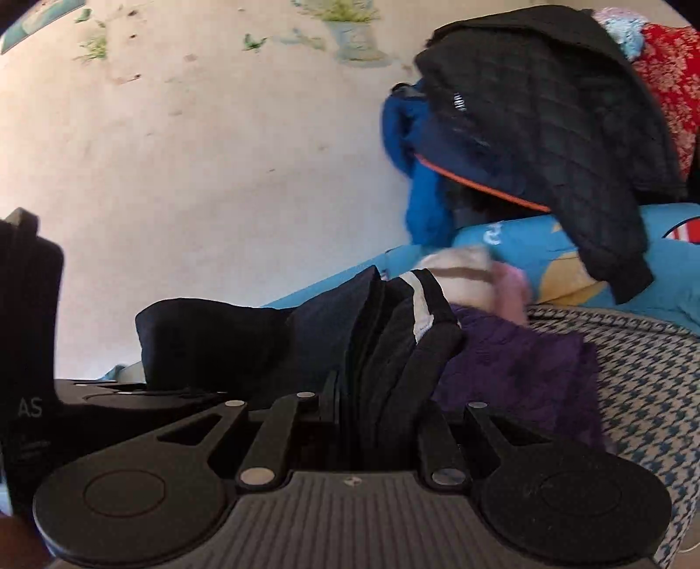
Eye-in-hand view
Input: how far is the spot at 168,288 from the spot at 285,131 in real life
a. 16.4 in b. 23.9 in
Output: a. 16.4 in
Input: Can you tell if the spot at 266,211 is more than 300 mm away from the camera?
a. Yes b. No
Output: a. Yes
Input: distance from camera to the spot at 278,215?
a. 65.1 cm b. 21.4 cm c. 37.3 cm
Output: a. 65.1 cm
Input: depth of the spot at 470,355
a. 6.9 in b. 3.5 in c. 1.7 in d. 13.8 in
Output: d. 13.8 in
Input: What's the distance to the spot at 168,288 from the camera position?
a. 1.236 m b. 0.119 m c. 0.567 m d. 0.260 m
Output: c. 0.567 m
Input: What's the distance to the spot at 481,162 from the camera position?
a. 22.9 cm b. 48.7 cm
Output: b. 48.7 cm
